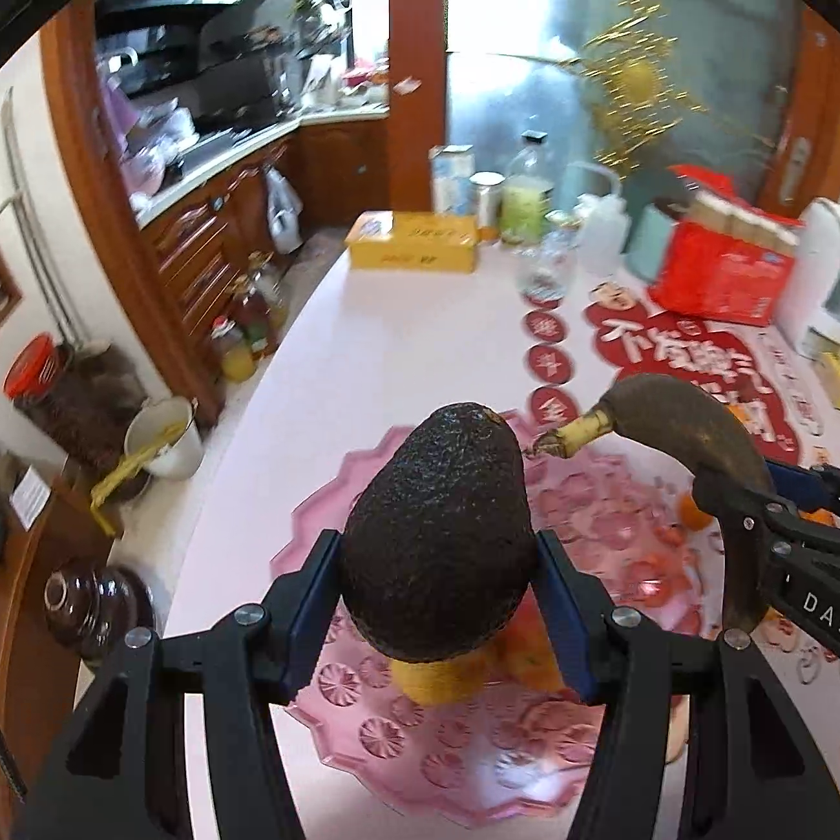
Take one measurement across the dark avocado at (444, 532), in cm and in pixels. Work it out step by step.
Physical span ≈ 5.3 cm
Opposite edges: (342, 548), (530, 519)
Span in the image = √((530 - 342)² + (548 - 519)²) = 190 px
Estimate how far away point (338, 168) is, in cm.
167.4
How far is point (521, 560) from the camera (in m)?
0.10
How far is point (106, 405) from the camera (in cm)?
97.6
